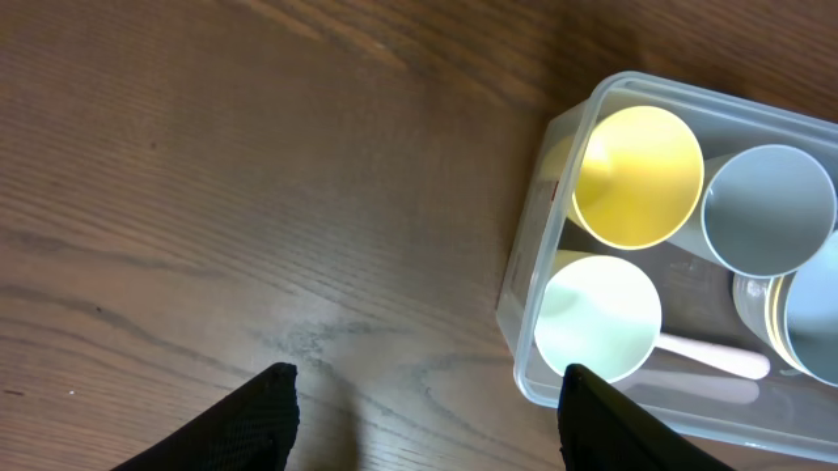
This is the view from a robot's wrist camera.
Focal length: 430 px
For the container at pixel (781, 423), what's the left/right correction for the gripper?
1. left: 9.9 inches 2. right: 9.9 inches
2
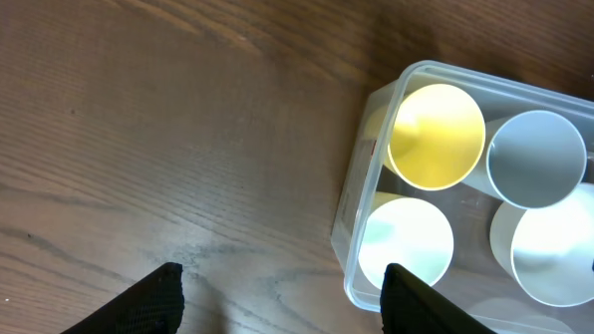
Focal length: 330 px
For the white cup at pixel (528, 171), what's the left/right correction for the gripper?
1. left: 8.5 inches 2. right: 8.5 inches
2
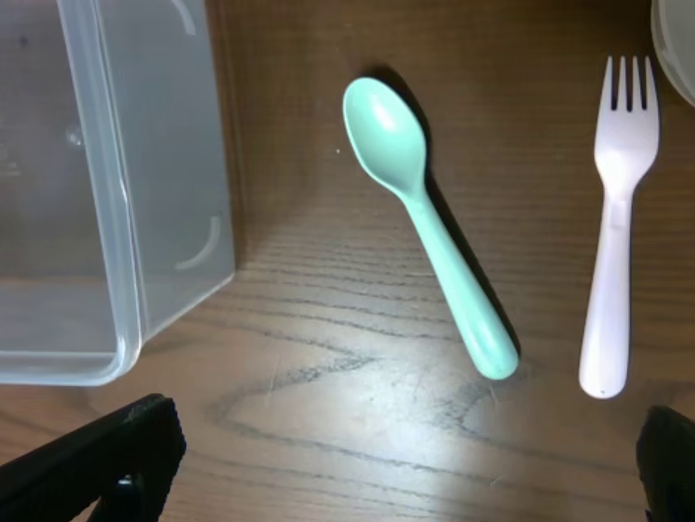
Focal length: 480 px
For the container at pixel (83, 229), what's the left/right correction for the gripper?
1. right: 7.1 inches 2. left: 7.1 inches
2
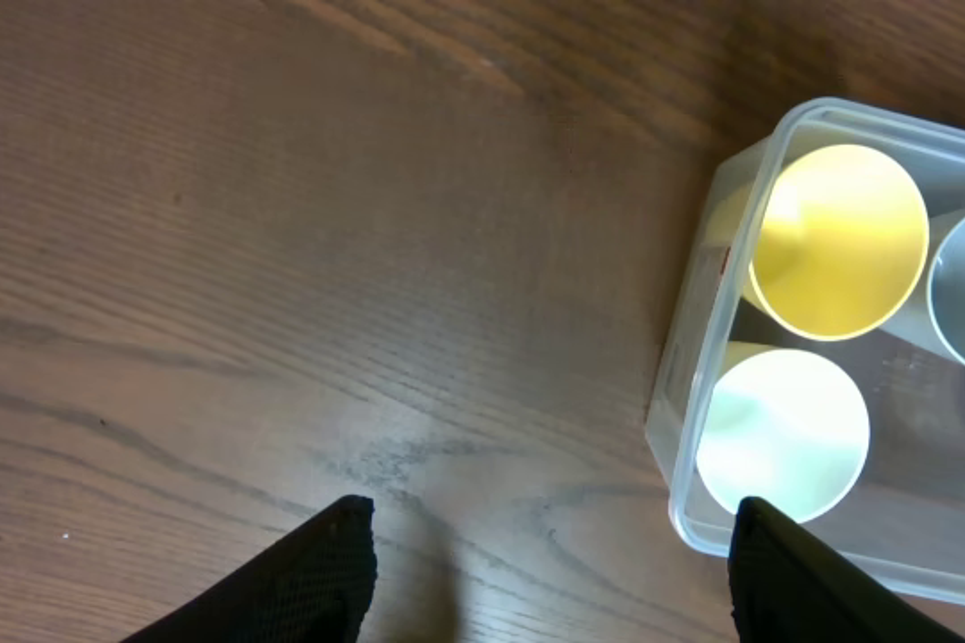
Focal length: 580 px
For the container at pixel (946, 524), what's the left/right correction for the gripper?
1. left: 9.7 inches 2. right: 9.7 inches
2
